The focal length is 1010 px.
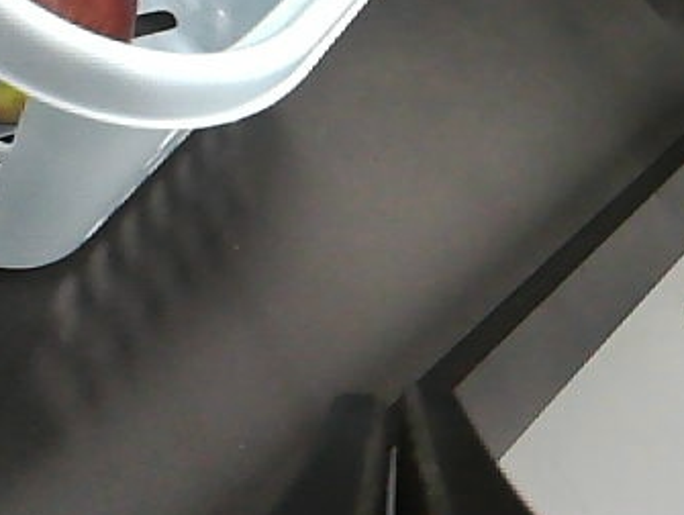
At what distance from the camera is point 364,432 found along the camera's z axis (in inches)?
4.06

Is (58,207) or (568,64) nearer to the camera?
(58,207)

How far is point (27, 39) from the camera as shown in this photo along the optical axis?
0.197m

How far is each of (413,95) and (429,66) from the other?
0.84 inches

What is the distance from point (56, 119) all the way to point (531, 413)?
0.602 feet

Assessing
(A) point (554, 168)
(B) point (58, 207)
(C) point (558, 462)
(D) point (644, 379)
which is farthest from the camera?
(D) point (644, 379)

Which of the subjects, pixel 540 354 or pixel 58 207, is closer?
pixel 58 207

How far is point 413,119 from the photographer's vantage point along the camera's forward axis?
0.438 meters

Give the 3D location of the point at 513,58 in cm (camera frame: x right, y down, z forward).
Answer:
(8.5, -9.7, 48.4)

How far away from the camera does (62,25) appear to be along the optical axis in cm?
19.6

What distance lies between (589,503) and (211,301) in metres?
1.141

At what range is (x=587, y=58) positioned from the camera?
1.662 ft

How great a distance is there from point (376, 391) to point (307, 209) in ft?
0.249

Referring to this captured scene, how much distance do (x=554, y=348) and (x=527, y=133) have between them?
0.491 feet

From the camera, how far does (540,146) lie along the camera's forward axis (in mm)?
465

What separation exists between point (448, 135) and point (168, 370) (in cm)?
17.3

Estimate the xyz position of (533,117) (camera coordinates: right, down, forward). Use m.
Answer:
(0.092, -0.066, 0.471)

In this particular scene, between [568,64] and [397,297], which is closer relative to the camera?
[397,297]

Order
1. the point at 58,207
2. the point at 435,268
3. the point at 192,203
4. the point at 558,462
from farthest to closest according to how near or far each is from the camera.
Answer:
the point at 558,462 > the point at 435,268 > the point at 192,203 > the point at 58,207

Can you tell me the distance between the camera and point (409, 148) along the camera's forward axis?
42.9 cm

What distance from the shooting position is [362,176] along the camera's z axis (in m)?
0.411

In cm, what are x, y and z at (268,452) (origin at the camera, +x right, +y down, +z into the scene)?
(-2.4, 6.4, 33.9)

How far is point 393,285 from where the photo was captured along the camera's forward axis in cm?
39.2
